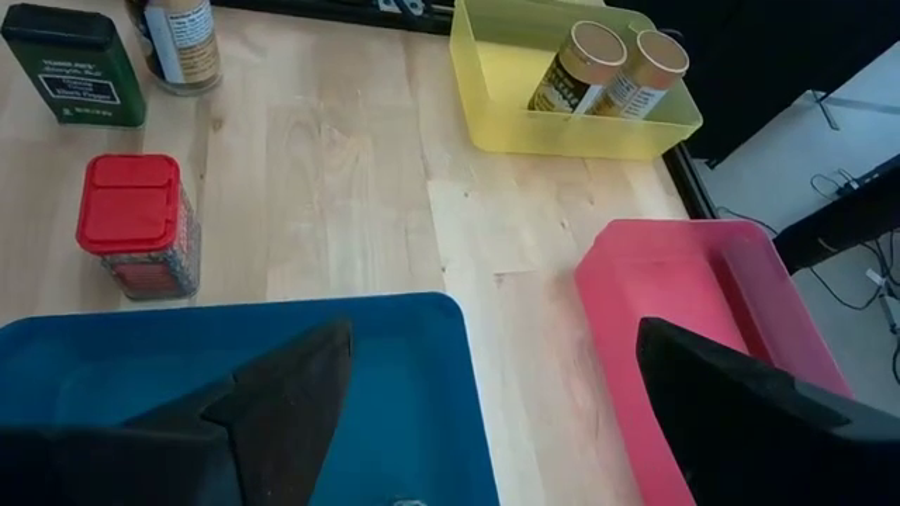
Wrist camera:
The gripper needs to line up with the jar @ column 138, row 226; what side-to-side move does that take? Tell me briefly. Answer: Close to 19 cm to the left.
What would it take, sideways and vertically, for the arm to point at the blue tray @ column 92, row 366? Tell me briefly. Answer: It needs 24 cm to the left and 11 cm down.
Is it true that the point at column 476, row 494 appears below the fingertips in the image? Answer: Yes.
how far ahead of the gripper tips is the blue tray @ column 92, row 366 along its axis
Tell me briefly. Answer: About 15 cm along the axis.
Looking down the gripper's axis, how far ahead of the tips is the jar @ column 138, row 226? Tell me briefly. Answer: Looks like 15 cm.
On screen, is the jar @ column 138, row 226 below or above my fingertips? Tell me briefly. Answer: In the photo, the jar @ column 138, row 226 is above the fingertips.
